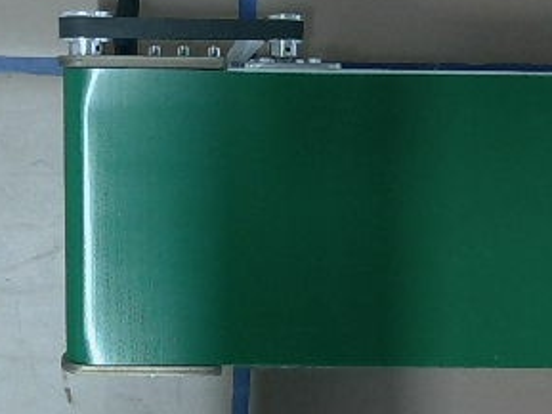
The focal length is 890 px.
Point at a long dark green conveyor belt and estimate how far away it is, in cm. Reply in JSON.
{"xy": [268, 218], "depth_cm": 43.8}
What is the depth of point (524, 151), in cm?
43.6
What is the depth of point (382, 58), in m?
0.497
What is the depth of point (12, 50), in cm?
49.4
